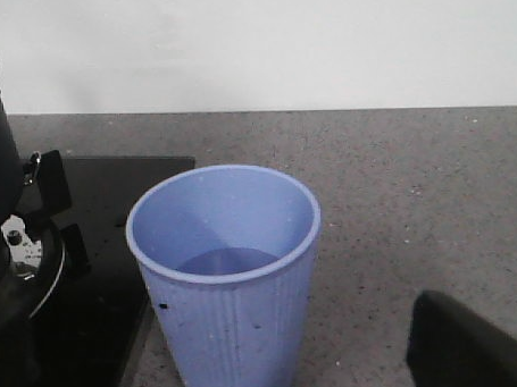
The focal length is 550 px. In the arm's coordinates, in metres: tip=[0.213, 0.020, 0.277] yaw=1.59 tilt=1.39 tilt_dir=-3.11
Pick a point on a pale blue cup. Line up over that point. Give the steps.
Pale blue cup: at (230, 286)
Where the gripper would land: below the image
Error right in the image ≈ -0.005 m
Error up in the image ≈ 0.072 m
Image right, in the arm's axes = (cos(yaw), sin(yaw)) = (cos(1.59), sin(1.59)) = (-0.019, 1.000)
Image up, in the arm's axes = (-sin(yaw), cos(yaw)) = (-1.000, -0.019)
Move = error right · image right + error up · image up = -0.005 · (-0.019, 1.000) + 0.072 · (-1.000, -0.019) = (-0.072, -0.006) m
Goal = tip + move = (0.213, 0.020) + (-0.072, -0.006) = (0.141, 0.014) m
Distance to move = √((-0.072)² + (-0.006)²) = 0.072 m
Lined up before the move (within 0.02 m)? 0.072 ≥ 0.02, so no
